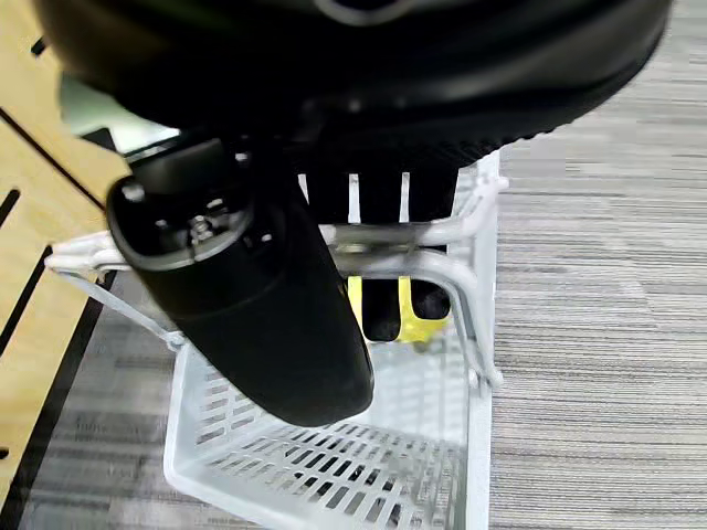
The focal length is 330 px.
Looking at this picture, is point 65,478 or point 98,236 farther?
point 65,478

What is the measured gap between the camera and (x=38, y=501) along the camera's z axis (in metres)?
0.541

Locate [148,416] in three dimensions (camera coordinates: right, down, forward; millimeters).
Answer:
(-377, 262, 610)

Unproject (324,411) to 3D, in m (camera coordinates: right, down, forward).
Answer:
(-0.009, 0.042, 0.101)

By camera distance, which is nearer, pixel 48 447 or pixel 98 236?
pixel 98 236

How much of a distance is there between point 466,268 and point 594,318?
0.746 meters

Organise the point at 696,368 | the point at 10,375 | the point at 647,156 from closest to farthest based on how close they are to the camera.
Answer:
the point at 10,375
the point at 696,368
the point at 647,156

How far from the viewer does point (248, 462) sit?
0.326 metres

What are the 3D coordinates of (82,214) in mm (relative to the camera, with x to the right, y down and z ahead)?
(-520, -116, 634)

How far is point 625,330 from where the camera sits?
2.213ft

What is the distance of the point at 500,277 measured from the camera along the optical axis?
740 mm

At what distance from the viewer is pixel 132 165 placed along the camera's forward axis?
0.198 feet

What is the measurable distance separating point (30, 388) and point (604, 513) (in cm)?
95.2

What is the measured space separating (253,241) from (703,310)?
99.1 cm

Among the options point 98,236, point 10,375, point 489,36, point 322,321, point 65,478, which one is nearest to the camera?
point 489,36

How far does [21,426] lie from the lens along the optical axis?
1.685 feet

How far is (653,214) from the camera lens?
2.668ft

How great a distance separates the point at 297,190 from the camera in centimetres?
6.7

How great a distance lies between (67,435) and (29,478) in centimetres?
8.1

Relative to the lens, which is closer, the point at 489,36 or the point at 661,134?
the point at 489,36

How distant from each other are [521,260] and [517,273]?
0.039 meters

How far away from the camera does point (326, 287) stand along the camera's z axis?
7.7 centimetres

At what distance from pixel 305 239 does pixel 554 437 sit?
69.6cm
